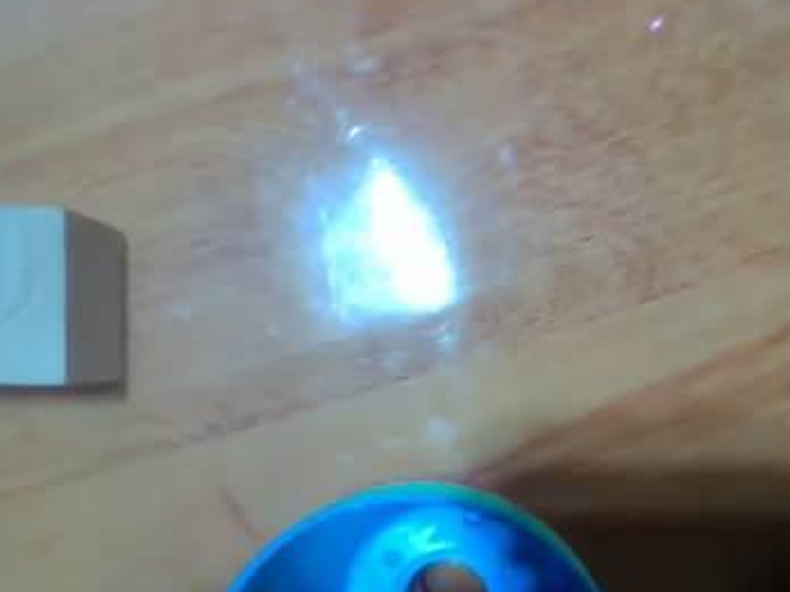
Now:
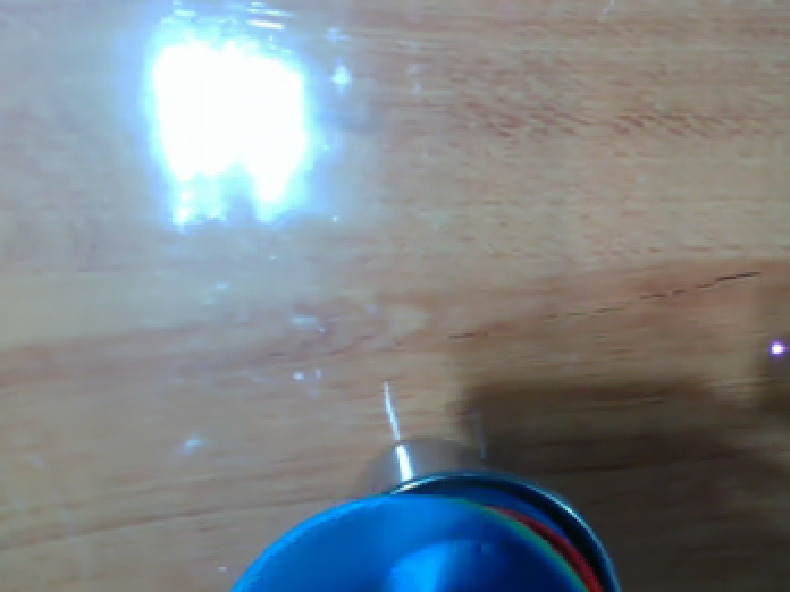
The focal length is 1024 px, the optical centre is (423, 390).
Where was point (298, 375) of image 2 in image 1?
out of view
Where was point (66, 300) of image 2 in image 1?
[632, 341]
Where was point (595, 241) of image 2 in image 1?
out of view
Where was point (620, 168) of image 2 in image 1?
out of view
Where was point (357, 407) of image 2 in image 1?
out of view
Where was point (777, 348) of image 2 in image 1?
out of view
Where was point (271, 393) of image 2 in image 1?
out of view
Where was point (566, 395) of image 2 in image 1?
out of view
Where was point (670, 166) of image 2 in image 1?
out of view
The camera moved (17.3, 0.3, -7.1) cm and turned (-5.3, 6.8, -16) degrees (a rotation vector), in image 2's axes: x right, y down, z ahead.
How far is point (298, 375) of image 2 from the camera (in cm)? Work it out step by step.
In image 1: out of view, so can't triangulate
Estimated depth: about 41.2 cm
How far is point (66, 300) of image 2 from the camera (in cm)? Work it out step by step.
In image 1: (632, 341)
Lens distortion: small
With the camera's turn undone = (632, 341) rotated by (5.3, -6.8, 16) degrees = (529, 291)
Disparity in x = 529 - 66 = 463 px
Pixels from centre = 529 - 423 = 106 px
Depth = (focal length * move right - pixels from centre * move ahead) / disparity = (1024 * 17.3 - 106 * (-7.1)) / 463 = (17715.2 - (-752.6)) / 463 = 18467.8 / 463 = 39.9 cm
